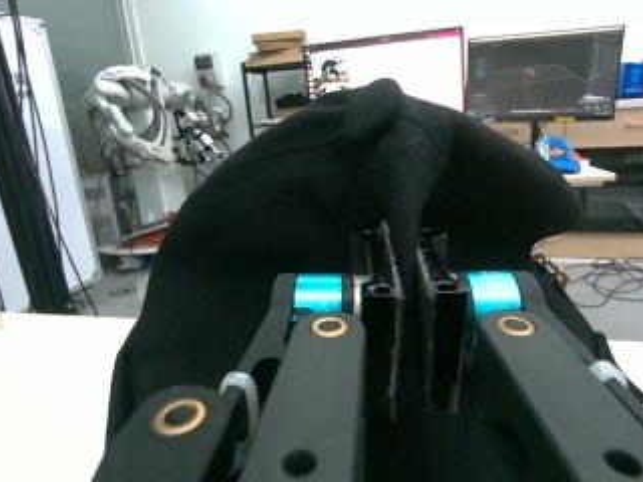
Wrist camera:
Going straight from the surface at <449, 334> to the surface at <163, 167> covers 3.2m.
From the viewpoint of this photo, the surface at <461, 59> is 1.6m away.
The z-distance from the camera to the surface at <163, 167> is 3.0m.
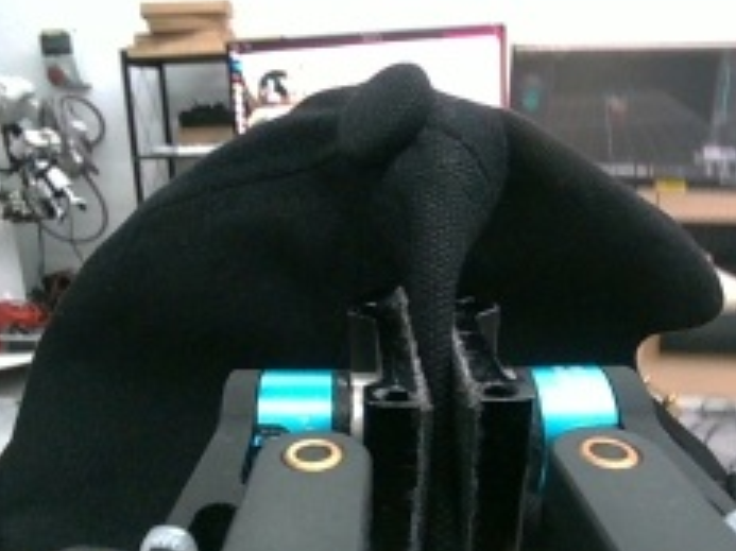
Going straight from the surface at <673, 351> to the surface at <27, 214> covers 2.4m.
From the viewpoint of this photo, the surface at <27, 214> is 2.6m away.
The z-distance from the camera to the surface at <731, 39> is 1.5m.
